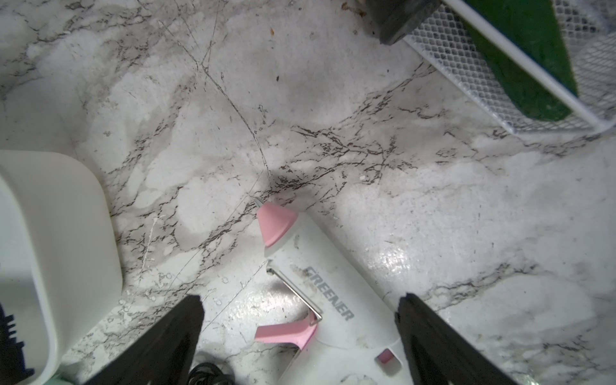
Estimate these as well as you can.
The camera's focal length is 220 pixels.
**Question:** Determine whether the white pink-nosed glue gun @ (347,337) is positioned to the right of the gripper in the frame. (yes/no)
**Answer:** yes

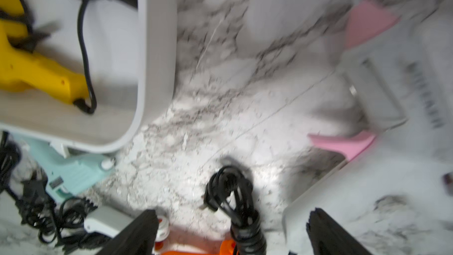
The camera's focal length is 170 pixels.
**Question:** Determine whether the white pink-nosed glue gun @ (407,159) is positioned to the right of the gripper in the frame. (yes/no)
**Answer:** yes

